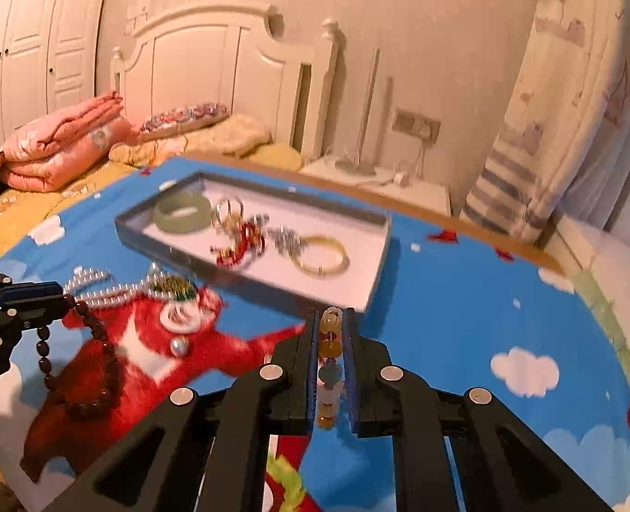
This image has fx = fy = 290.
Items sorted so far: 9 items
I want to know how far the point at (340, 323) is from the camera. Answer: 115 mm
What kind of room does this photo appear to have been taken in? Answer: It appears to have been taken in a bedroom.
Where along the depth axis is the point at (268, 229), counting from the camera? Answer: 328 mm
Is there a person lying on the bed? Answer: No, nobody is there.
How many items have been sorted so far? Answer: So far, 9 items have been sorted.
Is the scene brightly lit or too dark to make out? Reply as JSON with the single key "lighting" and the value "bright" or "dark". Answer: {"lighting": "bright"}
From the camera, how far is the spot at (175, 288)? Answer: 238 mm
